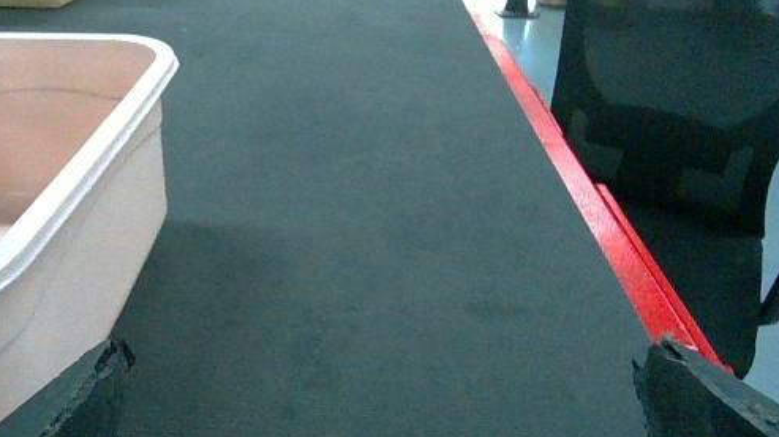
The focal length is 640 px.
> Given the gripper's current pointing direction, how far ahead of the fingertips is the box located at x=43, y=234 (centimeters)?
Around 14.6 centimeters forward.
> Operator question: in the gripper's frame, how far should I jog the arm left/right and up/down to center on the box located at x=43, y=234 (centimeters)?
Shift 12.6 centimeters to the left and 6.8 centimeters down.
